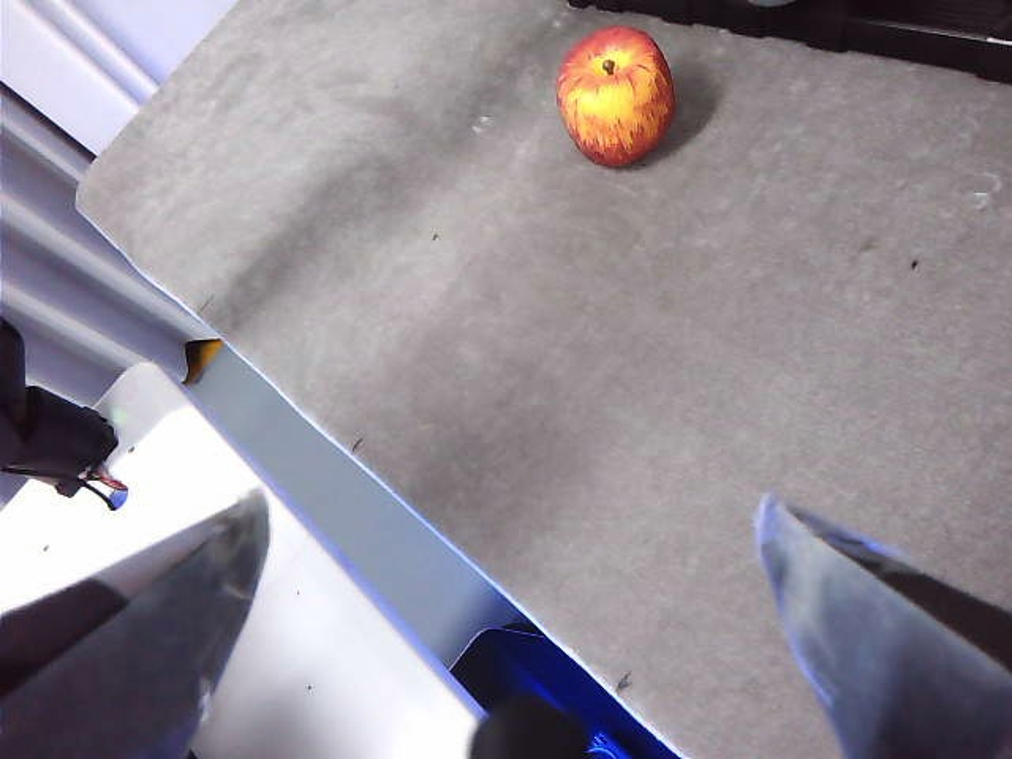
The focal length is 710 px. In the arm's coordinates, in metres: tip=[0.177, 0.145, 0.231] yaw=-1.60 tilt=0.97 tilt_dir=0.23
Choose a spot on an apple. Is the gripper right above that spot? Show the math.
Apple: at (615, 95)
Going straight down, the gripper lands at: (696, 689)
Offset right in the image ≈ 0.004 m
Offset up in the image ≈ 0.302 m
Image right, in the arm's axes = (cos(yaw), sin(yaw)) = (cos(-1.60), sin(-1.60)) = (-0.029, -1.000)
Image up, in the arm's axes = (-sin(yaw), cos(yaw)) = (1.000, -0.029)
Move = offset right × image right + offset up × image up = 0.004 × (-0.029, -1.000) + 0.302 × (1.000, -0.029) = (0.302, -0.013) m
Target = tip + move = (0.177, 0.145) + (0.302, -0.013) = (0.479, 0.132) m
Length of the move = √(0.302² + (-0.013)²) = 0.302 m
Lined up (within 0.02 m)? 0.302 ≥ 0.02, so no
